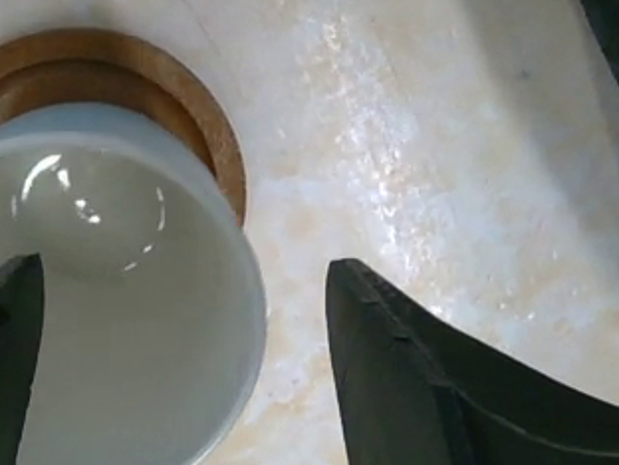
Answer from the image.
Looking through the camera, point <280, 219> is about 10.7 in away.
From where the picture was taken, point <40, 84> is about 9.2 in away.
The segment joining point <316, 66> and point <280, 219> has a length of 2.1 in.
